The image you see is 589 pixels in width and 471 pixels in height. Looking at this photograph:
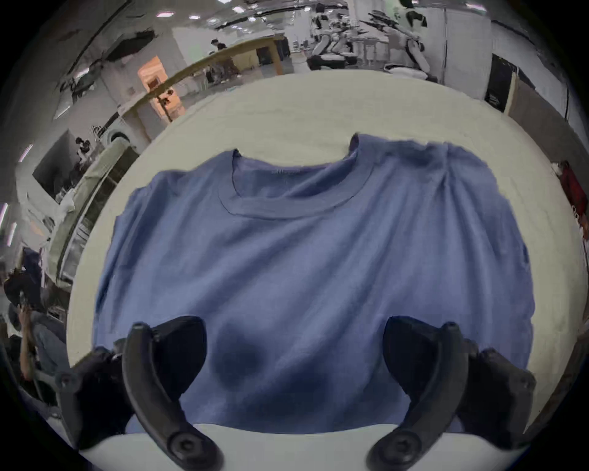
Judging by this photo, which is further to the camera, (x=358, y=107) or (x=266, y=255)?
(x=358, y=107)

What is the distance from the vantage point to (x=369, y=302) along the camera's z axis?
0.308ft

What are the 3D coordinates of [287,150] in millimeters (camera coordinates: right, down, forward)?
(-8, -99, 186)

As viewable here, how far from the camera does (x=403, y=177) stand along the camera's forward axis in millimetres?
138

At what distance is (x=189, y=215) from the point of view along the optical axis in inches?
6.12

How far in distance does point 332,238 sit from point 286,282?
44mm

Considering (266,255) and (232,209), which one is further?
(232,209)

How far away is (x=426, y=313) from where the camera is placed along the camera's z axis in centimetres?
8.1

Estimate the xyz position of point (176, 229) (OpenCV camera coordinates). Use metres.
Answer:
(-0.119, -0.007, 0.151)

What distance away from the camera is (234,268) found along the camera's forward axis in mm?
120

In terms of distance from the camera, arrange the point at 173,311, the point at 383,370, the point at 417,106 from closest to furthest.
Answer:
the point at 383,370, the point at 173,311, the point at 417,106

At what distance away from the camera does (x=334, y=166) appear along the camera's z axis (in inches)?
5.70

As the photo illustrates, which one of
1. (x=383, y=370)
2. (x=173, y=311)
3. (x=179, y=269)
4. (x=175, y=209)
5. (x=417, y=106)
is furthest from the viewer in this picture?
(x=417, y=106)

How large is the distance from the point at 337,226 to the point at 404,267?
0.183 feet

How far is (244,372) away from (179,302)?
0.236ft

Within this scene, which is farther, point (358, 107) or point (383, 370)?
point (358, 107)

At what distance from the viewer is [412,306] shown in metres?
0.085

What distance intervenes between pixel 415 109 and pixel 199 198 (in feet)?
1.289

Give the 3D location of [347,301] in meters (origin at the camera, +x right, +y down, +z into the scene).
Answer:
(0.032, 0.039, 0.096)

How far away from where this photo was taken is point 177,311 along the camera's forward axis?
10.6 centimetres

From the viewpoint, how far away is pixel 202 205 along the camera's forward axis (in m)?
0.160

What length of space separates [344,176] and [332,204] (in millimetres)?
35

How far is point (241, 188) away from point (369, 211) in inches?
4.56
